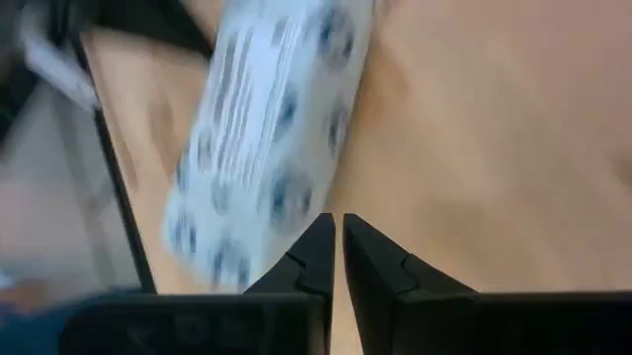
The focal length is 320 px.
> Depth comparison between the packet at (267, 148) and the spot at pixel (331, 259): which is farther?
the packet at (267, 148)
> depth of the spot at pixel (415, 57)
18.0 centimeters
> How far into the scene is the spot at pixel (457, 116), counting from the camera?
16.7 centimeters
> nearer the camera? the spot at pixel (518, 202) or the spot at pixel (414, 180)
the spot at pixel (518, 202)
> Distance of the packet at (267, 148) relative to the spot at pixel (414, 180)?
8.2 centimeters
> Could you estimate how far the spot at pixel (622, 145) is from the camera?
13.4 centimeters
> What's the camera depth reading for the spot at pixel (447, 194)?
16.8 centimeters
